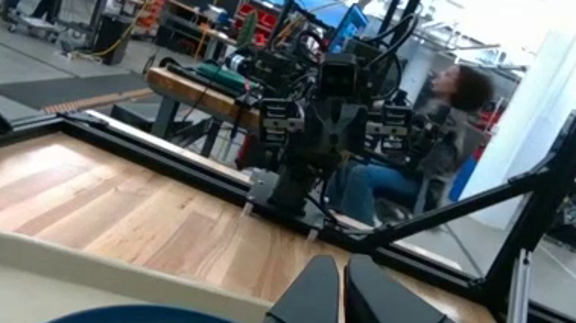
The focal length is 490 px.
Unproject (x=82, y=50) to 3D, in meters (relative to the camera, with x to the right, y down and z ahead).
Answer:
(-2.105, -1.134, 5.216)

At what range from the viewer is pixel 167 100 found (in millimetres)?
1883

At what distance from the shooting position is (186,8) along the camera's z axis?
205.05 inches

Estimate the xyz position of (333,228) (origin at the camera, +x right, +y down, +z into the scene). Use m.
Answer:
(0.072, 0.106, 0.768)

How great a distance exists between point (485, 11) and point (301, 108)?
4.98m

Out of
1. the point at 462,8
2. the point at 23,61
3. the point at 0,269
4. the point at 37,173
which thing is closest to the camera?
the point at 0,269

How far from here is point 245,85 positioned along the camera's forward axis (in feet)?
6.89

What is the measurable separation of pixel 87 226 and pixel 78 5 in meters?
5.58

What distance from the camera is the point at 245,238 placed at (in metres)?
0.66

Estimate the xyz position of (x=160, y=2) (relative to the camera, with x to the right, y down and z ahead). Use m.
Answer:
(-1.325, -1.657, 5.297)

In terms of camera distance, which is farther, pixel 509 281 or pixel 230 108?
pixel 230 108

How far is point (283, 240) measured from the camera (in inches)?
28.00

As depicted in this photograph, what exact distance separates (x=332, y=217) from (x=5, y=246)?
48.3 cm

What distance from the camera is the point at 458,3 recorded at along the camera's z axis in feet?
16.68

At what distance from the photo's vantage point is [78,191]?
0.60m

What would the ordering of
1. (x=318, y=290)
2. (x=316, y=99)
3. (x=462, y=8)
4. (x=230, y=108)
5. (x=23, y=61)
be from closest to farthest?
(x=318, y=290), (x=316, y=99), (x=230, y=108), (x=23, y=61), (x=462, y=8)

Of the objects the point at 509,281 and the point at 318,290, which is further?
the point at 509,281

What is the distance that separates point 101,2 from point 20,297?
5443 mm

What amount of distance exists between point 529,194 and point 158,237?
561 millimetres

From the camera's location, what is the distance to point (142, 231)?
0.57m

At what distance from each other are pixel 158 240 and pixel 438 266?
18.88 inches

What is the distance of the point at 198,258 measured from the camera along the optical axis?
560mm

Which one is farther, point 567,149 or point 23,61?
point 23,61
